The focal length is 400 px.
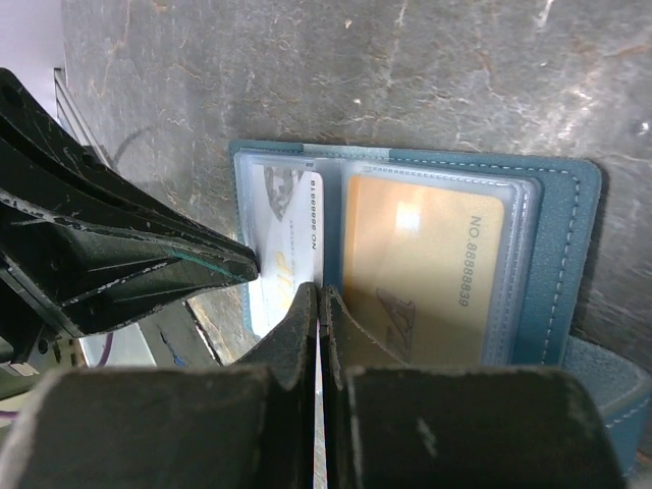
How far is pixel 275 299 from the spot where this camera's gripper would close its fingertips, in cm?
3.8

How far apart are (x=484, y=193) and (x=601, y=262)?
30mm

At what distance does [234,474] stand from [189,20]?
252 mm

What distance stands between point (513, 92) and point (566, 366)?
0.067 metres

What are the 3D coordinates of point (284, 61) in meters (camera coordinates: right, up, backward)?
(-0.016, 0.076, -0.164)

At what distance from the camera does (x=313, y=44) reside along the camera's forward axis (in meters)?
0.150

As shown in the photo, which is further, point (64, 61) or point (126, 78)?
point (64, 61)

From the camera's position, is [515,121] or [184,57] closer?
[515,121]

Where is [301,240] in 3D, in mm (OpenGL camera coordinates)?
(-9, 2, -155)

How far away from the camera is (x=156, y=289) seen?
0.597 feet

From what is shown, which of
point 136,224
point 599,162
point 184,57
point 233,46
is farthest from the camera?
point 184,57

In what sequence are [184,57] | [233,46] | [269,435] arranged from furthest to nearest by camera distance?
1. [184,57]
2. [233,46]
3. [269,435]

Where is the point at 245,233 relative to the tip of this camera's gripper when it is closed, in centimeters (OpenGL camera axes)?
(-3.7, 2.4, -4.7)

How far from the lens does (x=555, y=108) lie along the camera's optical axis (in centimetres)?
9.1

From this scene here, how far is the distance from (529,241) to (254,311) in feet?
0.471

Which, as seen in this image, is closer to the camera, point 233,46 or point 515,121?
point 515,121

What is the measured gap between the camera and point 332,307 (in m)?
0.118

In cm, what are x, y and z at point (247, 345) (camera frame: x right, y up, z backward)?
(-4.6, -5.9, -23.6)

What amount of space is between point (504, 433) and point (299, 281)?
134mm

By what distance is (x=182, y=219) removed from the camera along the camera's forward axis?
174 mm

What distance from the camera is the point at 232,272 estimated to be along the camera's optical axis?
0.182 metres

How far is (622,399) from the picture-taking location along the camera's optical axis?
0.083 meters

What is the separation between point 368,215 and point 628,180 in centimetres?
6.9

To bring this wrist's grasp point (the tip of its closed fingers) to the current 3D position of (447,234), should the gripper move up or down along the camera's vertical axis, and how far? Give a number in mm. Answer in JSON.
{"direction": "up", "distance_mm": 21}

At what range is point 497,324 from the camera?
101 mm

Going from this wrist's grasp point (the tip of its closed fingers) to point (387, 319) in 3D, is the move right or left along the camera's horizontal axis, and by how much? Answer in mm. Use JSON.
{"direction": "right", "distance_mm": 23}

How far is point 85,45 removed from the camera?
420 millimetres
